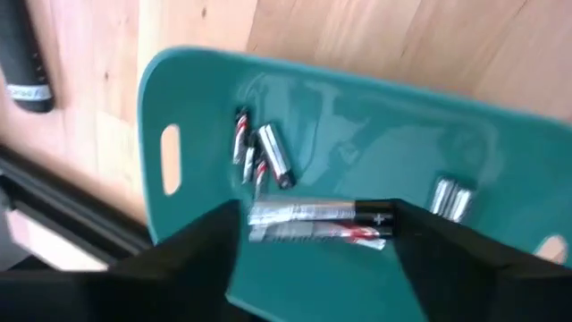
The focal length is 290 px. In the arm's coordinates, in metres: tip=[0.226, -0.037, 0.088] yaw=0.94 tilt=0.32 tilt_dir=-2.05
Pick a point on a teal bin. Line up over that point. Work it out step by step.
Teal bin: pixel (378, 134)
Spot straight below the gripper: (315, 214)
Offset right in the image: about 0.018 m
Offset up in the image: about 0.004 m
Image right, in the arm's axes = (cos(yaw), sin(yaw)) = (cos(0.94), sin(0.94)) = (0.590, 0.808)
Image up, in the arm's axes = (-sin(yaw), cos(yaw)) = (-0.808, 0.590)
Move = offset right * image right + offset up * image up = 0.018 * (0.590, 0.808) + 0.004 * (-0.808, 0.590) = (0.007, 0.017) m
New position = tip + move = (0.226, -0.037) + (0.007, 0.017) = (0.233, -0.020) m
Length of the move = sqrt(0.007^2 + 0.017^2) = 0.018 m
Already lined up (within 0.02 m)? 0.018 < 0.02, so yes
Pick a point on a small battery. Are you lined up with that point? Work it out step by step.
Small battery: pixel (269, 139)
Spot straight below the gripper: (315, 214)
Offset right in the image: about -0.056 m
Offset up in the image: about -0.004 m
Image right, in the arm's axes = (cos(yaw), sin(yaw)) = (cos(0.94), sin(0.94)) = (0.590, 0.808)
Image up, in the arm's axes = (-sin(yaw), cos(yaw)) = (-0.808, 0.590)
Move = offset right * image right + offset up * image up = -0.056 * (0.590, 0.808) + (-0.004) * (-0.808, 0.590) = (-0.030, -0.048) m
New position = tip + move = (0.226, -0.037) + (-0.030, -0.048) = (0.196, -0.085) m
Length of the move = sqrt((-0.030)^2 + (-0.048)^2) = 0.057 m
Lined up (within 0.02 m)? 0.057 >= 0.02, so no
